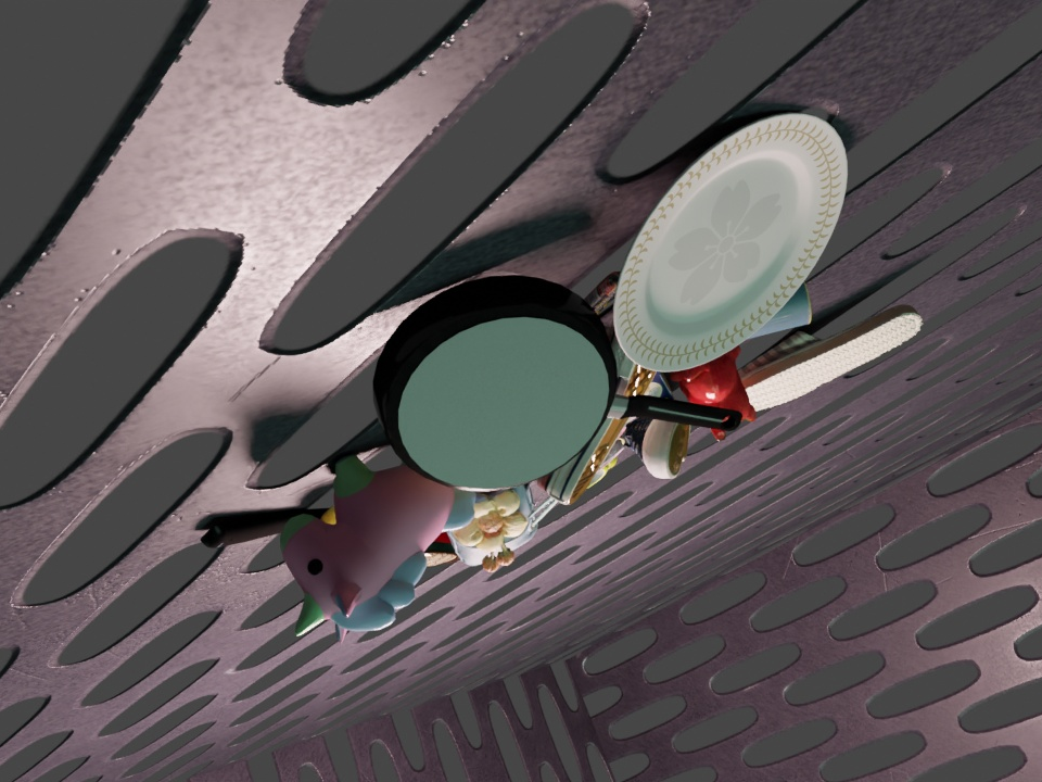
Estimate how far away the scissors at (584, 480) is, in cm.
114.8
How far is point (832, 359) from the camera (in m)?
1.232
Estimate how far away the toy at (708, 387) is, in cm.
114.4
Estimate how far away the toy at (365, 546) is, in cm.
99.7
